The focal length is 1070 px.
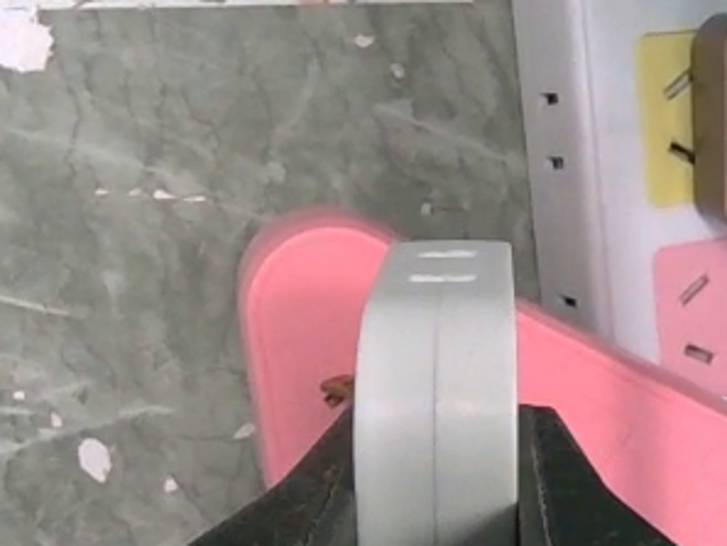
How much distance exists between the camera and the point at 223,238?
0.698ft

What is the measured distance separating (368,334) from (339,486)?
0.016m

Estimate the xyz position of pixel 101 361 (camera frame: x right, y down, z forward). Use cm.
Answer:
(-4.9, 1.7, 20.8)

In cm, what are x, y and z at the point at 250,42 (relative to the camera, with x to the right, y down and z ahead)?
(-2.1, -4.4, 21.1)

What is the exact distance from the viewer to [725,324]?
0.215 metres

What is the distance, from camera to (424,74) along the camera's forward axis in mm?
221

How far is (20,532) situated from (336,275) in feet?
0.281

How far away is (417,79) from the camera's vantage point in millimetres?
221

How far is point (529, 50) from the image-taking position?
21.5cm

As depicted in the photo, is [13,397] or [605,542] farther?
[13,397]

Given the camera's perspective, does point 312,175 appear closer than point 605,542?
No

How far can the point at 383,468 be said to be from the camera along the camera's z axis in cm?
10.6

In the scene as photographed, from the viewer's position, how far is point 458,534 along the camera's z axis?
0.348ft

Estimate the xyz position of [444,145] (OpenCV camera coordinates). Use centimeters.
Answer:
(1.8, -2.7, 22.4)

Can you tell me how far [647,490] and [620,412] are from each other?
0.015 m

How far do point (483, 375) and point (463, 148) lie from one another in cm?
12.5

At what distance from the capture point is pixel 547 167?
217mm

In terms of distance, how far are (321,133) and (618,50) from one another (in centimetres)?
6.1

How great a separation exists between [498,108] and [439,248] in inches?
3.90

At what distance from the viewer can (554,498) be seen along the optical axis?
0.340 ft
